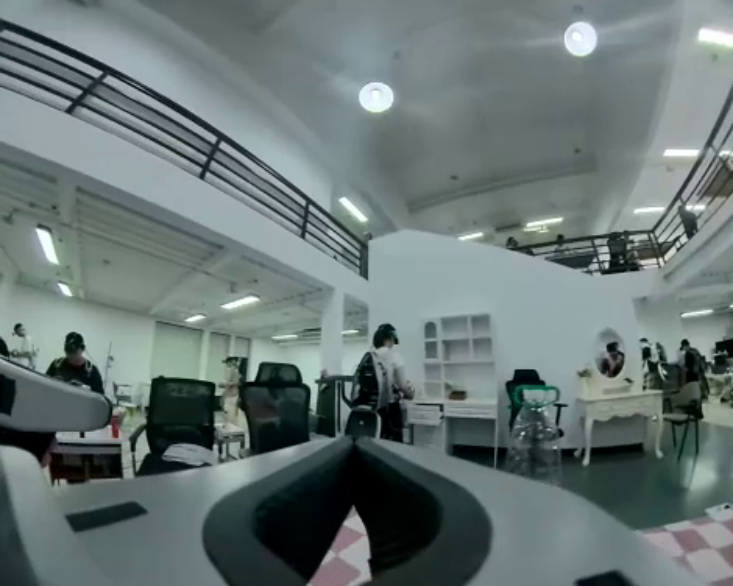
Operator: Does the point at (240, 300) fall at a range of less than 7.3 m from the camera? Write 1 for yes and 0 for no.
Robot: 1
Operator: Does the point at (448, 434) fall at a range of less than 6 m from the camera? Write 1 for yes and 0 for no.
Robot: 1
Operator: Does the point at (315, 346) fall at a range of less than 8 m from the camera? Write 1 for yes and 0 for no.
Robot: 1
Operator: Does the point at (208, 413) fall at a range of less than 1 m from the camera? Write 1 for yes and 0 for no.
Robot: 0
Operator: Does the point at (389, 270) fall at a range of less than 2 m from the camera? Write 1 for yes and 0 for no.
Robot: 0
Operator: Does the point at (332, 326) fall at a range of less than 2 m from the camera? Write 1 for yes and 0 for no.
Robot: 0
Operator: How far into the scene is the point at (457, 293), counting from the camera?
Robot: about 3.35 m
